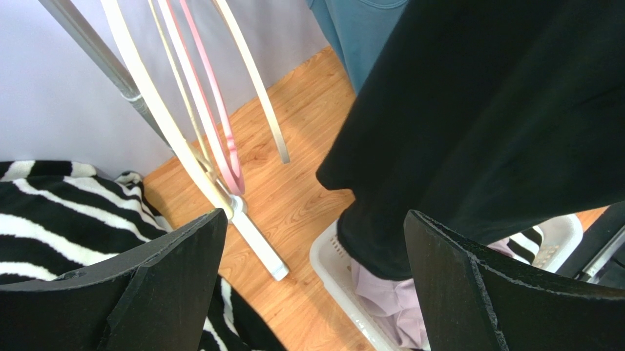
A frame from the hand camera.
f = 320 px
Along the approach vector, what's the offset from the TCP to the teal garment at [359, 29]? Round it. 40 cm
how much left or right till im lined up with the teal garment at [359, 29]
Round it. 6 cm to the right
